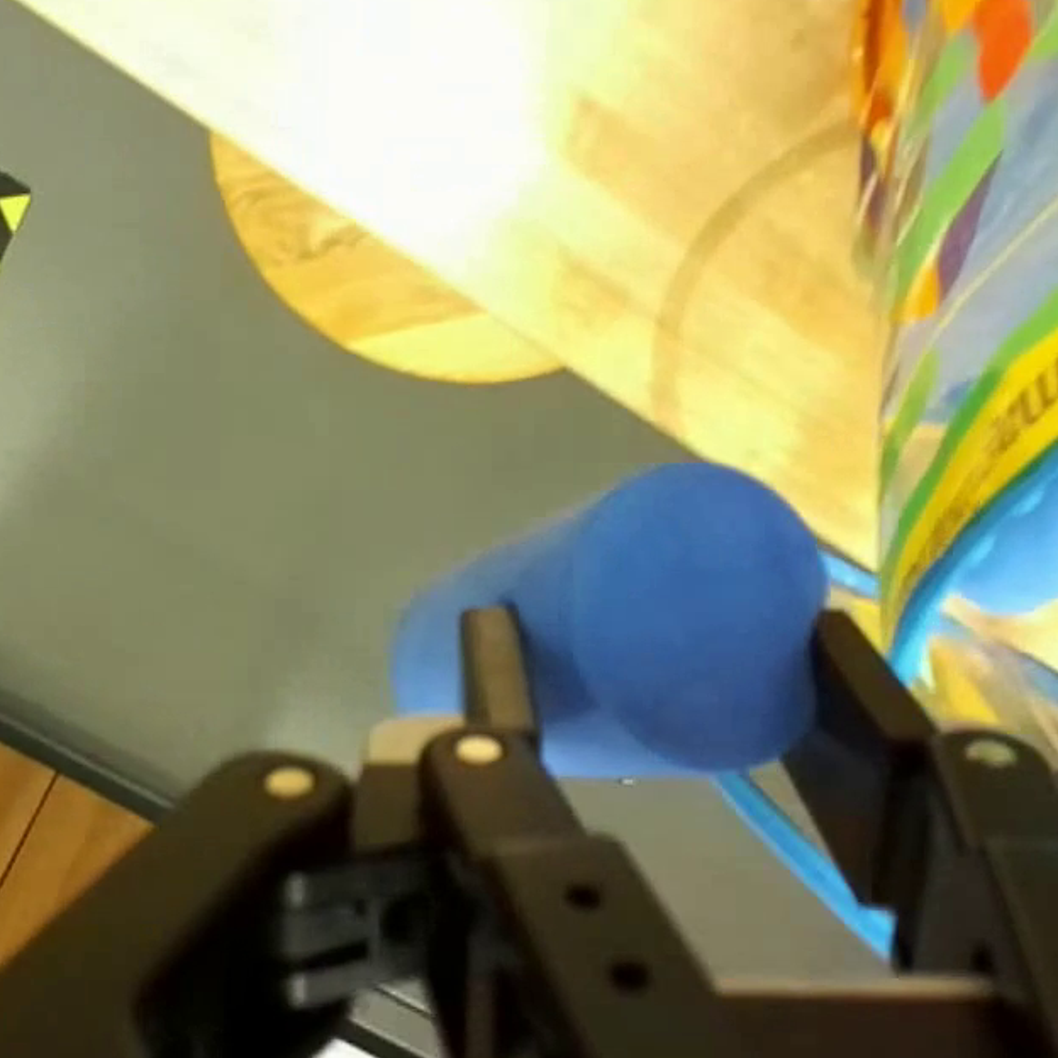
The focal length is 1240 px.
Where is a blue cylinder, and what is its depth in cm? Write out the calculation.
Position in the image: (692, 611)
Edges: (601, 778), (618, 484)
Apparent size = √((618 - 601)² + (778 - 484)²) = 294 px
Physical size ≈ 3.8 cm
Depth = focal length × physical size / apparent size = 1240 × 3.8 / 294 = 16.0 cm
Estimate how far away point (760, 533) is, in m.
0.16
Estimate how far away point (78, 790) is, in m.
2.55
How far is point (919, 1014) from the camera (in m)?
0.09
